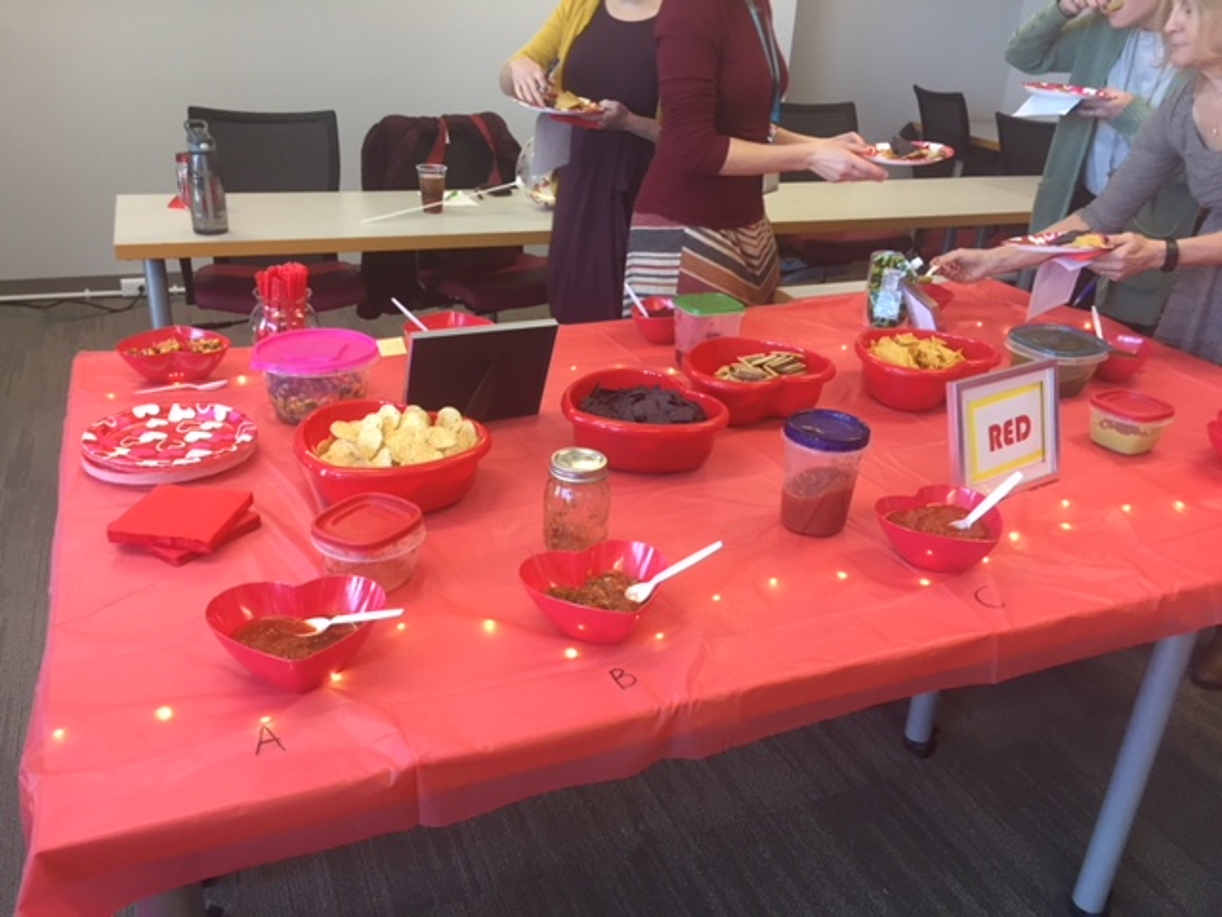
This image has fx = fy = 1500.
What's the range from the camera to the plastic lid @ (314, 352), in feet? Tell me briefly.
I'd estimate 6.9 feet.

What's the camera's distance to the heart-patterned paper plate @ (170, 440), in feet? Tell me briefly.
It's roughly 6.6 feet from the lens.

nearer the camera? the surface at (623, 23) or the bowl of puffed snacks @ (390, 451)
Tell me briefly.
Pretty sure it's the bowl of puffed snacks @ (390, 451).

